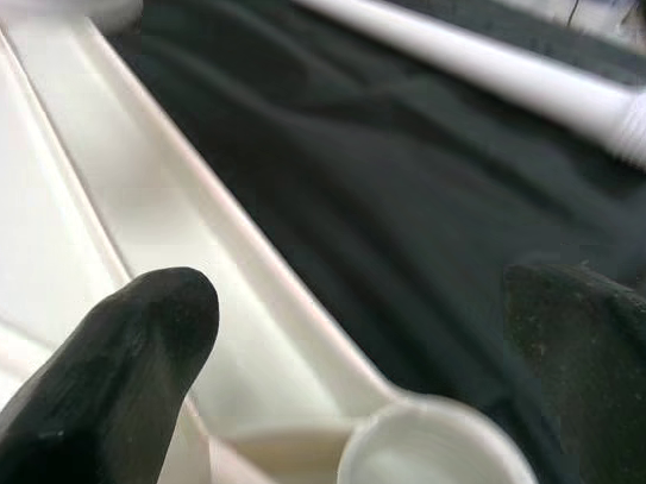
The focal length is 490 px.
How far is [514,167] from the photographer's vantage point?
311 mm

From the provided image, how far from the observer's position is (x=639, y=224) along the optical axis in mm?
283

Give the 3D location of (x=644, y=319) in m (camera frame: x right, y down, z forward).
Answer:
(0.046, 0.011, 0.069)

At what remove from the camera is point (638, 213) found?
0.291 m

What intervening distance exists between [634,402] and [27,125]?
0.988ft

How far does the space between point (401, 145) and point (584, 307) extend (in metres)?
0.252

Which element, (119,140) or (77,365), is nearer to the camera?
(77,365)

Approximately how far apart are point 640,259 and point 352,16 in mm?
324

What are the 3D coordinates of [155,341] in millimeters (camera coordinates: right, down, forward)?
(-26, 15, 73)

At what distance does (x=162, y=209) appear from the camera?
0.741 feet

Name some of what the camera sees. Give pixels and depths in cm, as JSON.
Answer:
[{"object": "empty socket", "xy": [437, 478], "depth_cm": 14.0}]

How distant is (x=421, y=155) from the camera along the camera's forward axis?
31.1 cm

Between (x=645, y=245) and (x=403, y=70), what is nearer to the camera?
(x=645, y=245)

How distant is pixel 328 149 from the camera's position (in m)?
0.307

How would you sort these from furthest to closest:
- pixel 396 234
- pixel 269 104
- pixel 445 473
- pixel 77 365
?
pixel 269 104 > pixel 396 234 > pixel 445 473 > pixel 77 365

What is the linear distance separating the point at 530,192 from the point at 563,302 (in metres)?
0.230

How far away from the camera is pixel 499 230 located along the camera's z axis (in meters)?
0.263

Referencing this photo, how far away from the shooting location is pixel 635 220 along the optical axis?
286mm
